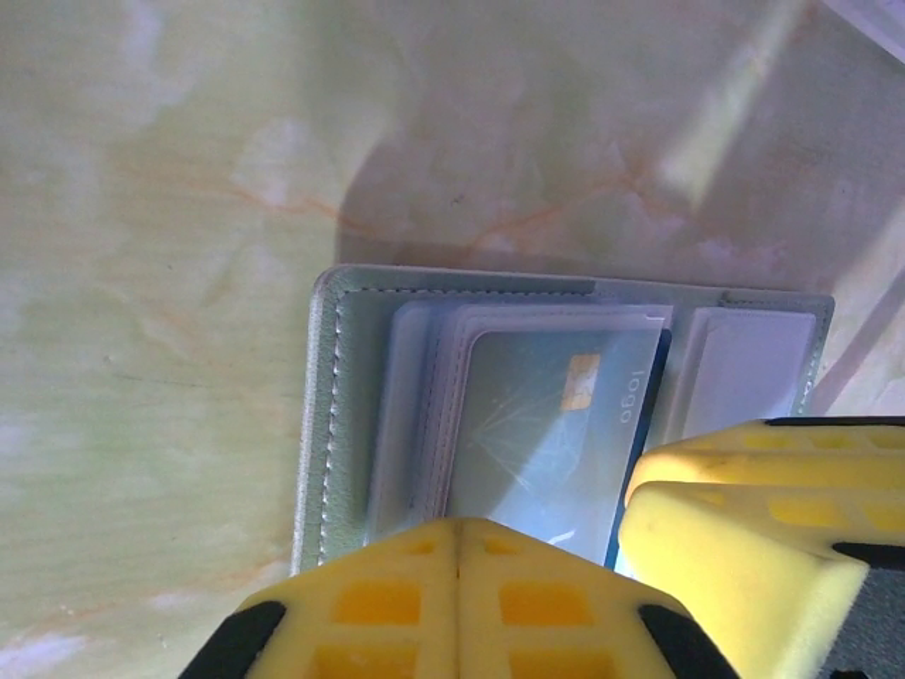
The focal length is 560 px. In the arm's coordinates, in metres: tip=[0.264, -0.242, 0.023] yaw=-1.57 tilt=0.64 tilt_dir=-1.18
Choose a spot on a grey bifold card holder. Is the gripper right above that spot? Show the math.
Grey bifold card holder: at (501, 396)
Going straight down, the gripper lands at: (458, 512)
Offset right in the picture ≈ 0.006 m
Offset up in the picture ≈ 0.021 m
Picture right, in the arm's axes = (cos(yaw), sin(yaw)) = (cos(-1.57), sin(-1.57)) = (0.001, -1.000)
Picture up, in the arm's axes = (-sin(yaw), cos(yaw)) = (1.000, 0.001)
Move = offset right × picture right + offset up × picture up = 0.006 × (0.001, -1.000) + 0.021 × (1.000, 0.001) = (0.021, -0.006) m
Target = tip + move = (0.264, -0.242) + (0.021, -0.006) = (0.285, -0.248) m
Length of the move = √(0.021² + (-0.006)²) = 0.022 m
Lined up (within 0.02 m)? 0.022 ≥ 0.02, so no
